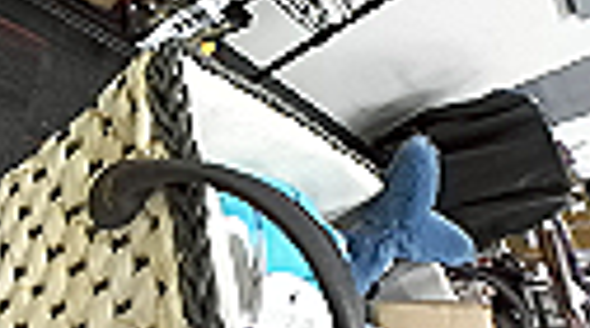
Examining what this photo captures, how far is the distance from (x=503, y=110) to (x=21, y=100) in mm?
1627

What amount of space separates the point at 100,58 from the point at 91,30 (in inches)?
10.07

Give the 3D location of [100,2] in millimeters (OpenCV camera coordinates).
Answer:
(-468, -390, 993)

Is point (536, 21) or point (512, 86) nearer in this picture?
point (536, 21)

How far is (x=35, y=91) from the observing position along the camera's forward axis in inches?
40.15

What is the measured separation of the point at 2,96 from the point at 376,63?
138.1 cm

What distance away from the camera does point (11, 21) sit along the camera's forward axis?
1.031 meters

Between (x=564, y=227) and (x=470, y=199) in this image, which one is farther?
(x=564, y=227)

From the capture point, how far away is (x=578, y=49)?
1820 millimetres

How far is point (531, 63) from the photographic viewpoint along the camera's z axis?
188.7cm

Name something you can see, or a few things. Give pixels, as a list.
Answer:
- beige woven basket (72, 283)

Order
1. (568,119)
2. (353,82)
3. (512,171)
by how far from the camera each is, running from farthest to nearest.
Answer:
(568,119)
(353,82)
(512,171)

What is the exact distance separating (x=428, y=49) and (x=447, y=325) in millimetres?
1586

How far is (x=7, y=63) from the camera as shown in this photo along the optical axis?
0.983 m

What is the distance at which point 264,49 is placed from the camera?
67.09 inches

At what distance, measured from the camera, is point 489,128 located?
1672 mm

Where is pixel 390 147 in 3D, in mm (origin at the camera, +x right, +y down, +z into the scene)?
(427, -71, 1931)

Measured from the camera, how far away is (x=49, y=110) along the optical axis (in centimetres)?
103.3
